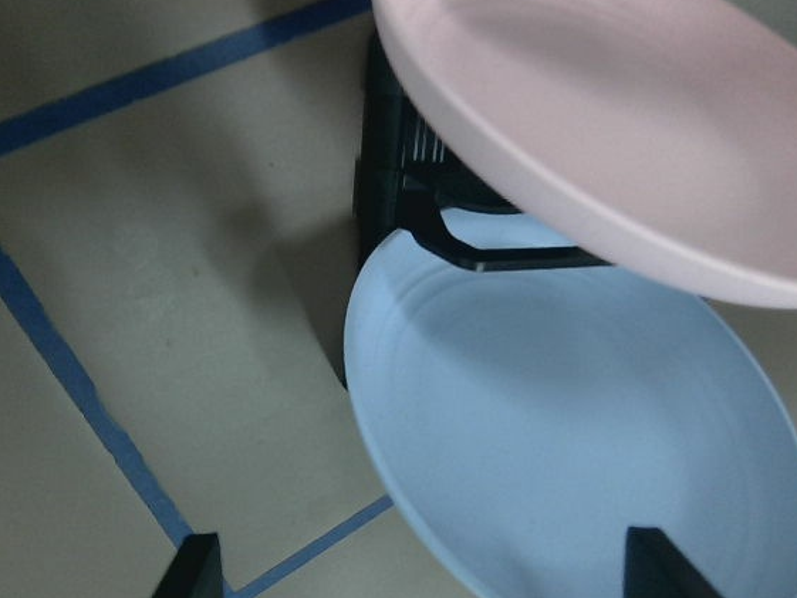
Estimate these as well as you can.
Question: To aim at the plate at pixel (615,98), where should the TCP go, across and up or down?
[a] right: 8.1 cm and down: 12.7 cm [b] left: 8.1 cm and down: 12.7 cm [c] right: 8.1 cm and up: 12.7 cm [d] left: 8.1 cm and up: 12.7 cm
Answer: c

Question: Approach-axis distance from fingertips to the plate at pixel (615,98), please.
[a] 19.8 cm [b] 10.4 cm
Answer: b

